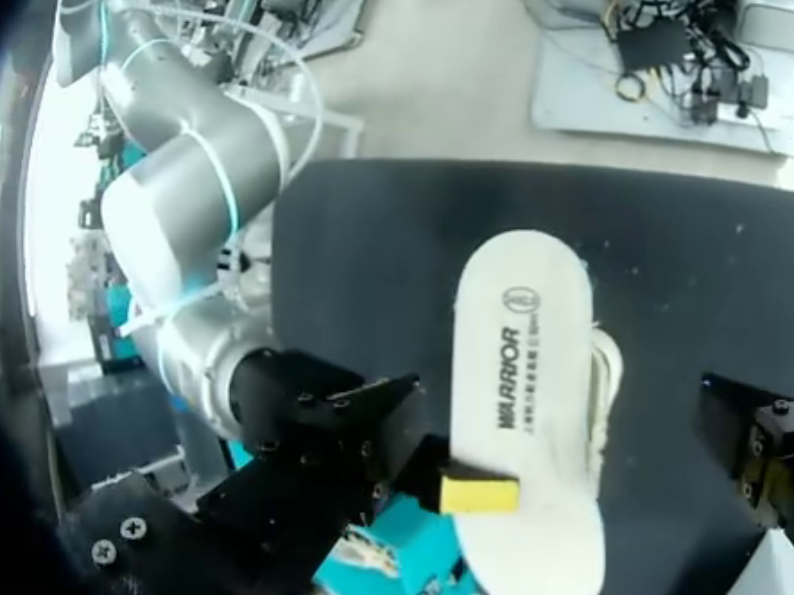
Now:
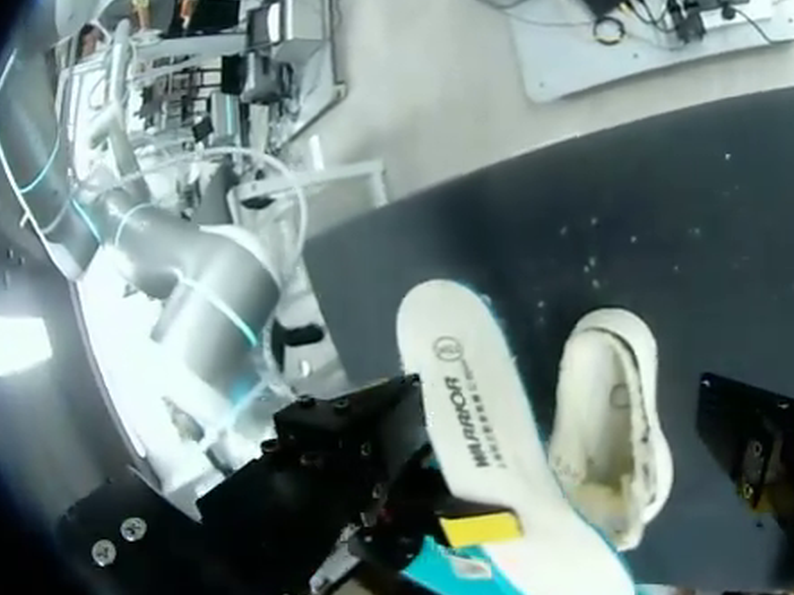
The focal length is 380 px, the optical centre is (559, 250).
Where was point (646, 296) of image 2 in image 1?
[624, 324]
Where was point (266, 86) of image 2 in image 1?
[289, 2]
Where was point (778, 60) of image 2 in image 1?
[769, 167]
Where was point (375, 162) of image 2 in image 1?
[357, 120]
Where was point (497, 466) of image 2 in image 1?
[522, 430]
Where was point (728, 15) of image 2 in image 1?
[742, 114]
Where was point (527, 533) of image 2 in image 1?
[523, 506]
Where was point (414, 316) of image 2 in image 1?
[496, 261]
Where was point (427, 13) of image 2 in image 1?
[469, 1]
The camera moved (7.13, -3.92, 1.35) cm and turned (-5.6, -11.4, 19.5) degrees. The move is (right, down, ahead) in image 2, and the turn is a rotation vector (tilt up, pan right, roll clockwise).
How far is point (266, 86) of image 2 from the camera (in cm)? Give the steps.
In image 1: (289, 2)
Lens distortion: too large to triangulate
Depth ≈ 146.9 cm
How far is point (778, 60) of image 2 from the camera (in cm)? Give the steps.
In image 1: (769, 167)
Lens distortion: too large to triangulate
Depth ≈ 74.8 cm
